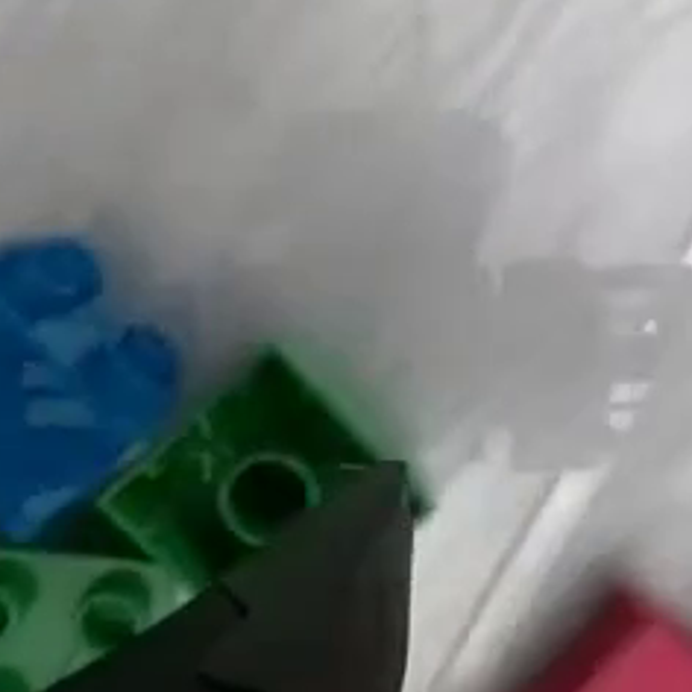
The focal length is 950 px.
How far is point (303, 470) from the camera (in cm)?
13.0
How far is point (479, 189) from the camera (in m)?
0.15
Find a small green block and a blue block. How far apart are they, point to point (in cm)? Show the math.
Small green block: pixel (244, 470), depth ~ 12.9 cm
Blue block: pixel (16, 379), depth ~ 11.8 cm
Offset across the image ~ 2.9 cm
Depth offset = 12.9 - 11.8 = 1.1 cm
Total distance = sqrt(offset across the image**2 + depth offset**2) = sqrt(2.9**2 + 1.1**2) = 3.1 cm
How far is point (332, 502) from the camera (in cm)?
9.5
